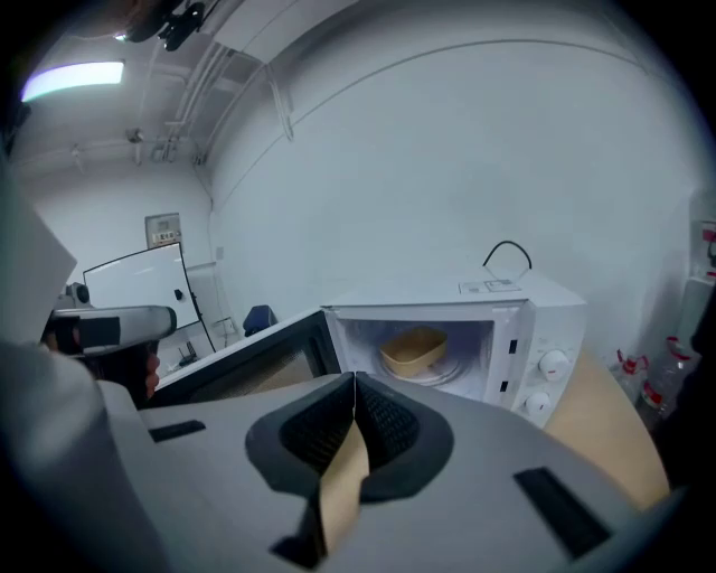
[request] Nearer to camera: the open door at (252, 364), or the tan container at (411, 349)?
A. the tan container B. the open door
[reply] B
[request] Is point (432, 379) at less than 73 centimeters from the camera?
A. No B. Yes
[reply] B
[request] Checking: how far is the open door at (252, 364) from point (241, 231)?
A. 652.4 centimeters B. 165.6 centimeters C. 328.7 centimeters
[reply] B
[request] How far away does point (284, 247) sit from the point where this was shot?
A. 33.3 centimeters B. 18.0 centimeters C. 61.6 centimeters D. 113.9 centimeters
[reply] D
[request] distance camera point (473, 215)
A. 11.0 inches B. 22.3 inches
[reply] B
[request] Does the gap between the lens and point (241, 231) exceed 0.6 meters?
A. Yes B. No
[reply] A
